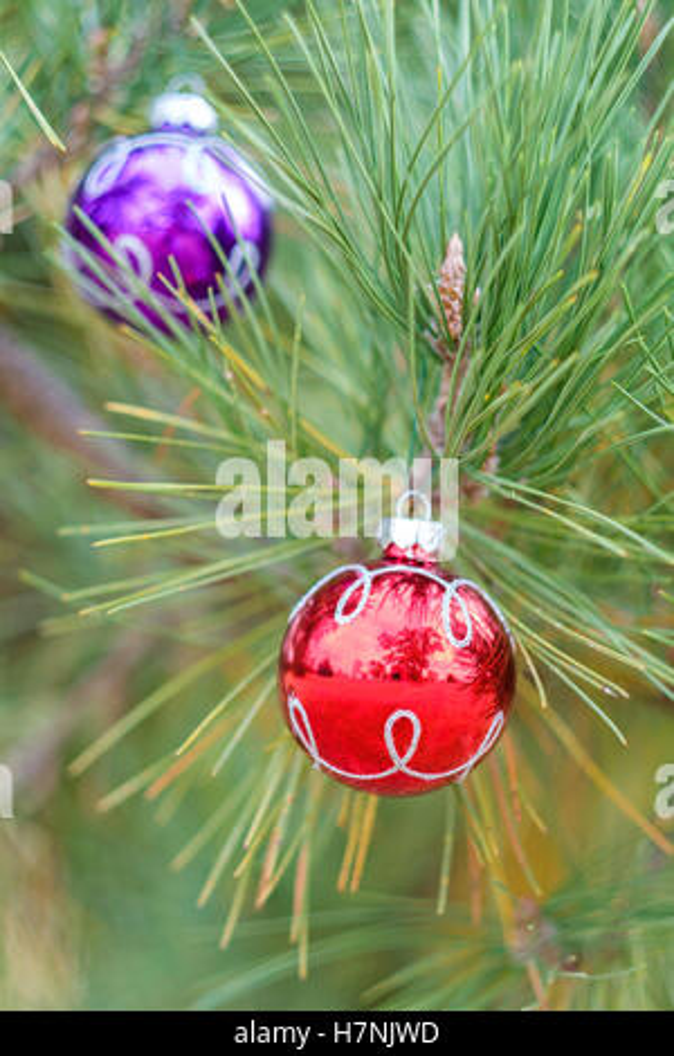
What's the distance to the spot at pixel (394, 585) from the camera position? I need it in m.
0.414 m

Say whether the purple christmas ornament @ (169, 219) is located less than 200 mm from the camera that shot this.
no

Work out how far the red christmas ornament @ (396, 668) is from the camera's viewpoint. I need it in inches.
15.9 in

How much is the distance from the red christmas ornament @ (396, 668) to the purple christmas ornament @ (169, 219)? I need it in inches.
5.7 in

